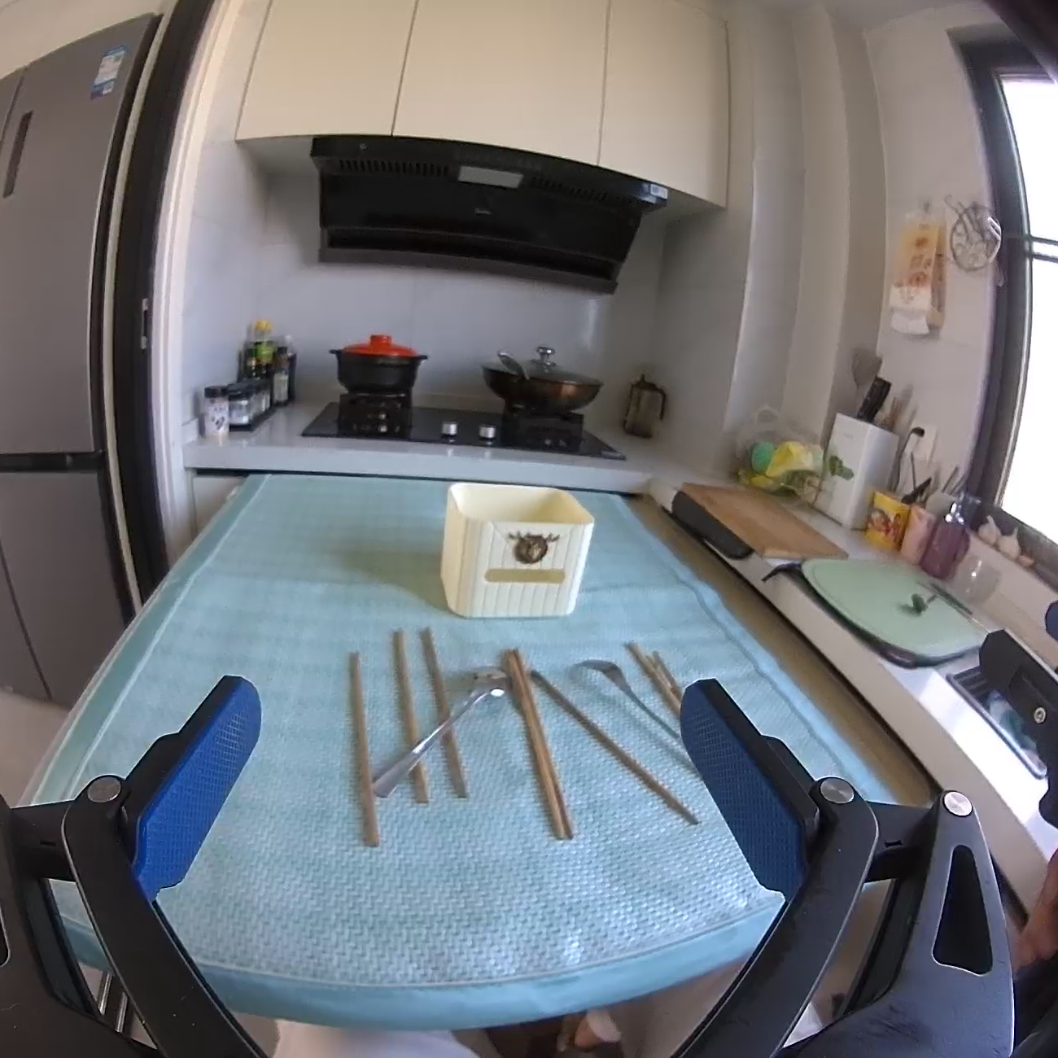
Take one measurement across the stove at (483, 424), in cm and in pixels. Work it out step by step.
Physical size ≈ 71.0 cm
Endpoints: (321, 412), (590, 433)
Apparent size = √((590 − 321)² + (433 − 412)²) = 270 px
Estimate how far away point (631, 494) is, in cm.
109.3
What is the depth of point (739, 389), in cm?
109.1
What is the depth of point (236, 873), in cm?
25.5
